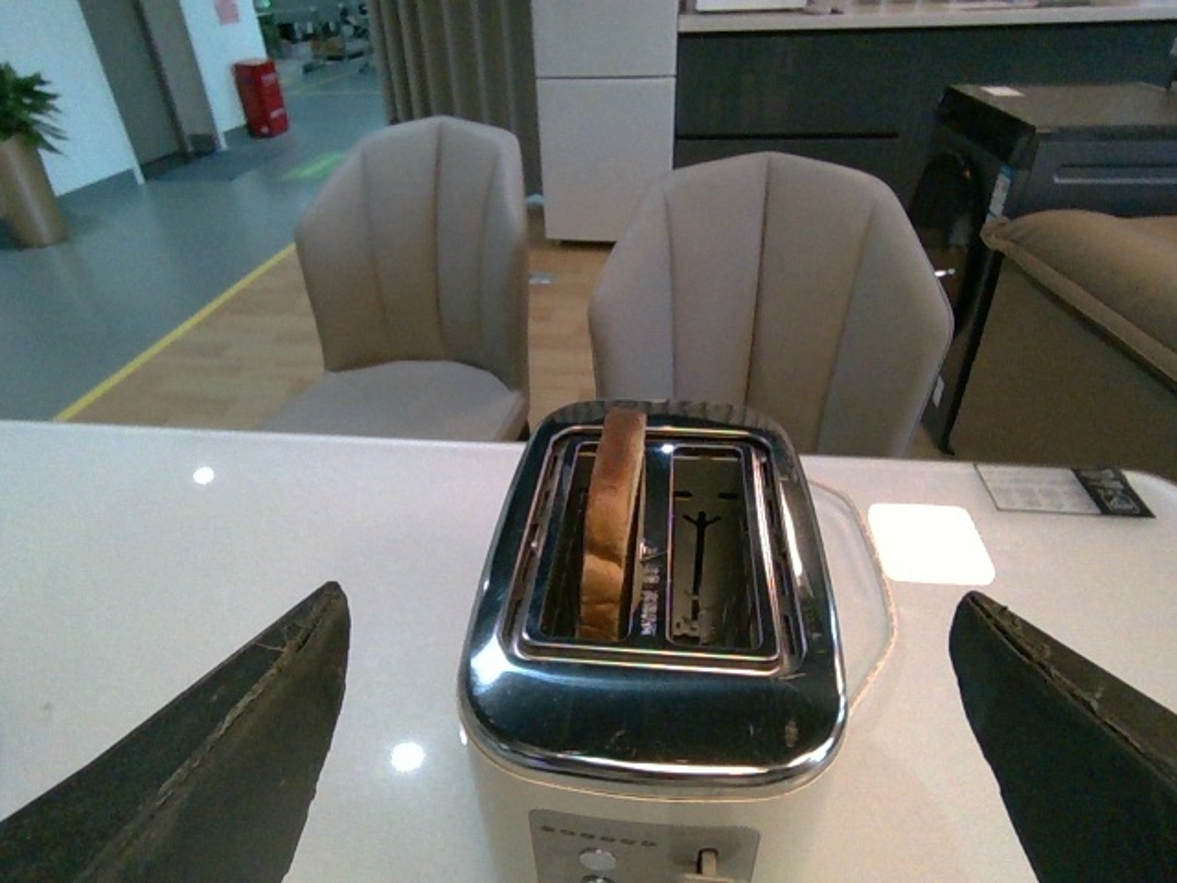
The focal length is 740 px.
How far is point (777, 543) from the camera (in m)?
0.346
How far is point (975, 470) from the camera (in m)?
0.700
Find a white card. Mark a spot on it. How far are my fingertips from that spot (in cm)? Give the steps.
Where the fingertips would meet: pixel (646, 614), depth ~ 10.0 cm
White card: pixel (929, 541), depth ~ 61.6 cm
Ahead = object depth - fingertip depth = 61.6 - 10.0 = 51.6 cm
Right of the fingertips ~ 28.1 cm
Down from the fingertips ~ 5.5 cm
Total distance = sqrt(ahead**2 + right**2 + down**2) = sqrt(51.6**2 + 28.1**2 + 5.5**2) = 59.0 cm
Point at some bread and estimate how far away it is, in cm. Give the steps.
Pixel: (611, 525)
Edge pixels: (586, 519), (633, 525)
Size in the image = sqrt((633 - 586)**2 + (525 - 519)**2) = 47 px
Real size ~ 2.1 cm
Depth = focal length * real size / size in the image = 740 * 2.1 / 47 = 33.1 cm
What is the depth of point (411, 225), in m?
1.408
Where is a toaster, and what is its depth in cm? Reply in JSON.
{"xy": [653, 738], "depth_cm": 25.3}
